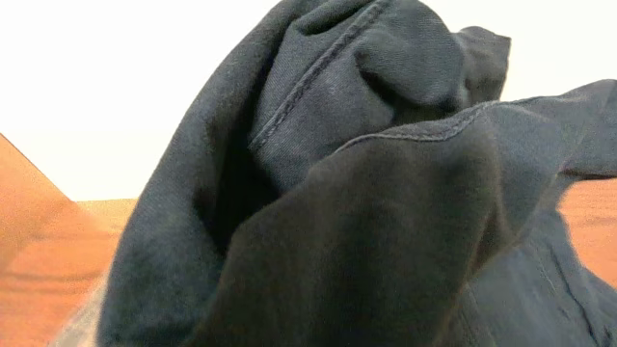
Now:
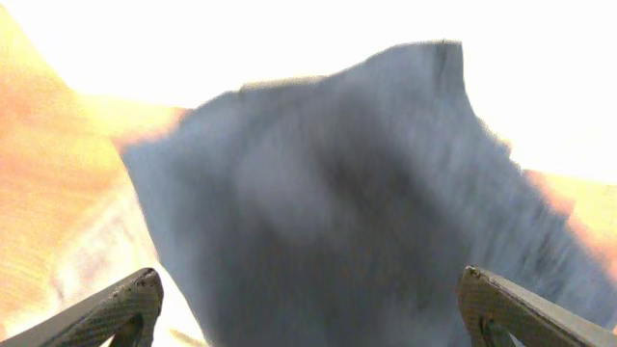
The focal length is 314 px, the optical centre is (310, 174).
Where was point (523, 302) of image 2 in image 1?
on the gripper
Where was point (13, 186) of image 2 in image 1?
[25, 293]
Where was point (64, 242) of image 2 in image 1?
[61, 331]
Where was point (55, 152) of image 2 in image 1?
[61, 258]
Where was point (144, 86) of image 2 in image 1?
[132, 190]
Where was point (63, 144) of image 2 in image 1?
[68, 250]
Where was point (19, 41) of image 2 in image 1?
[37, 176]
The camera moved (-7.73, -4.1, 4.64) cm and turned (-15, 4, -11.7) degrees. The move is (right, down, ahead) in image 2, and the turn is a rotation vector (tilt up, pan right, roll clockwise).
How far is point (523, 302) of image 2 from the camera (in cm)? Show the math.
Same point in image 1: it moves with the camera, so can't triangulate
Depth by eye ~ 6.9 cm
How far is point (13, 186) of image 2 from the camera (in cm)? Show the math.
Same point in image 1: (25, 293)
Lens distortion: small
Without the rotation = (25, 293) rotated by (15, -4, 11.7) degrees = (-16, 148)
Shift in y = 148 - 186 = -38 px
Pixels from centre = 148 - 174 = -26 px
Depth = (focal length * move down - pixels from centre * move ahead) / shift = (314 * (-4.1) - (-26) * 4.64) / (-38) = (-1287.4 - (-120.64)) / (-38) = -1166.76 / (-38) = 30.7 cm
